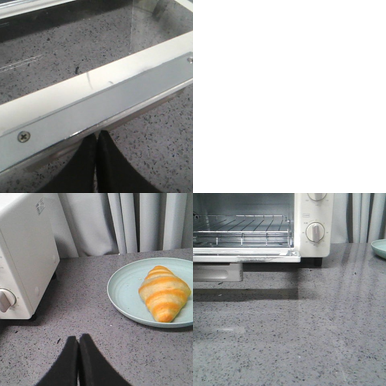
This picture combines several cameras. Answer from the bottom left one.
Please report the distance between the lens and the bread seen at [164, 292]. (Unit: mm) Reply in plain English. Looking through the camera, the bread seen at [164, 292] is about 348 millimetres away.
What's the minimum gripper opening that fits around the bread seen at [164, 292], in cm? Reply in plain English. The width of the bread seen at [164, 292] is 7.8 centimetres.
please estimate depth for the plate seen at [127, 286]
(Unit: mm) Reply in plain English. From the viewpoint of this photo, the plate seen at [127, 286] is 445 millimetres away.
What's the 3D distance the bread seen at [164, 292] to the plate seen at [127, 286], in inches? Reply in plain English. The bread seen at [164, 292] and the plate seen at [127, 286] are 4.1 inches apart.
